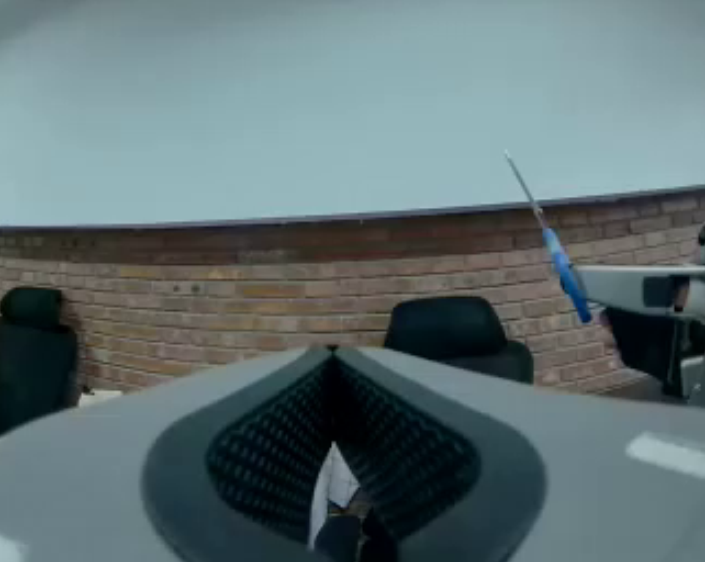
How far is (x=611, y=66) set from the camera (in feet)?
2.994

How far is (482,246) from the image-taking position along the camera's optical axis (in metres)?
1.087

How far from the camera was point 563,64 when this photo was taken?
0.928m

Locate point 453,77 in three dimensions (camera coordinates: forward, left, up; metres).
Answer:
(0.960, -0.361, 0.671)

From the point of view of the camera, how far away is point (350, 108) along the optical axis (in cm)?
98.2

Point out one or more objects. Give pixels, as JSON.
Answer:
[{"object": "scissors", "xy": [554, 242]}]

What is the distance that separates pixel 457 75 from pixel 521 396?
3.859 feet

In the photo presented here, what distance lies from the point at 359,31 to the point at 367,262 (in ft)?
2.793

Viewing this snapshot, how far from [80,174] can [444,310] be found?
4.784 feet

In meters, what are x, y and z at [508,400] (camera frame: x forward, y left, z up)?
(0.082, -0.038, -0.031)

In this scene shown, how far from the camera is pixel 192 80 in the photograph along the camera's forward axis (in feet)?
3.348

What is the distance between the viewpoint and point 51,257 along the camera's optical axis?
1218 millimetres

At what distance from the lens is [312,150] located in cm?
99.0

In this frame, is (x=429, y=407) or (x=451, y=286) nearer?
(x=429, y=407)

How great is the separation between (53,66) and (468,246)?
7.068 ft

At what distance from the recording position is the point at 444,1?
3.150 ft

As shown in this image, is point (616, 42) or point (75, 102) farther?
point (75, 102)
